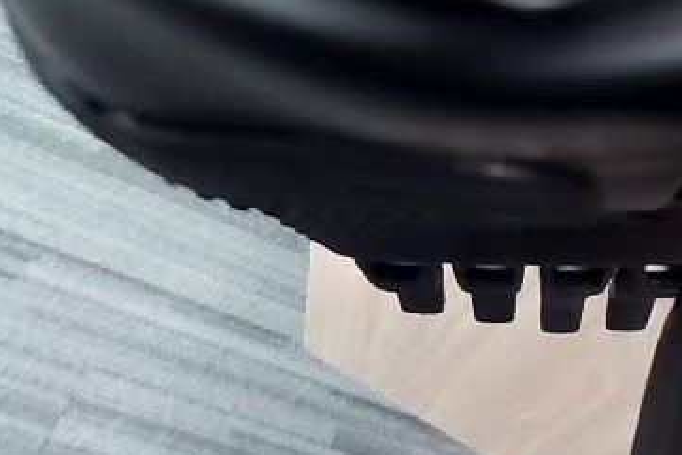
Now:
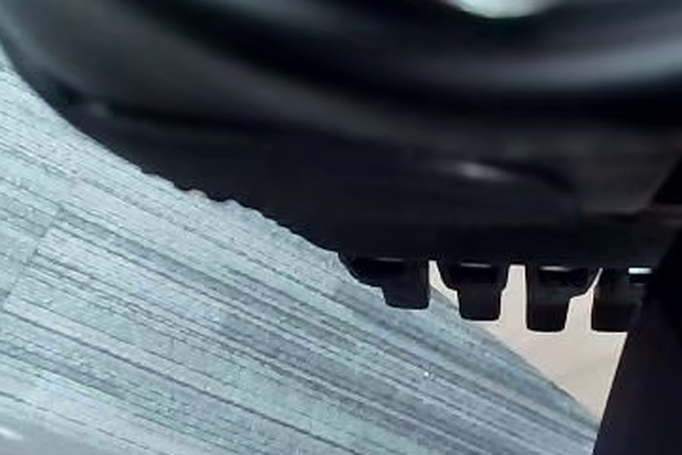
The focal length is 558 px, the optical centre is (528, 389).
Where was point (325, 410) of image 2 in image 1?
out of view
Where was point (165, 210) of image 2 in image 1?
[171, 387]
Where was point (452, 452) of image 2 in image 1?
out of view
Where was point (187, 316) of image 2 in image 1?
out of view
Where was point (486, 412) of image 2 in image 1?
out of view
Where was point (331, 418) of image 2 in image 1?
out of view
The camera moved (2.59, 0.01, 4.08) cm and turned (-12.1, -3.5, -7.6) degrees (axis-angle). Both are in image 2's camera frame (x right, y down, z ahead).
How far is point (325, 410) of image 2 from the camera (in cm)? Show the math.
In image 1: out of view, so can't triangulate
Depth ~ 53.8 cm
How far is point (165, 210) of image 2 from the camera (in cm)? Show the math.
In image 1: (171, 387)
Lens distortion: small
With the camera's turn undone = (171, 387) rotated by (12.1, 3.5, 7.6) degrees = (218, 224)
Disparity in x = 218 - 165 = 53 px
Pixels from centre = 218 - 528 = -310 px
Depth = (focal length * move right - pixels from centre * move ahead) / disparity = (558 * 2.59 - (-310) * 4.08) / 53 = (1445.22 - (-1264.8)) / 53 = 2710.02 / 53 = 51.1 cm
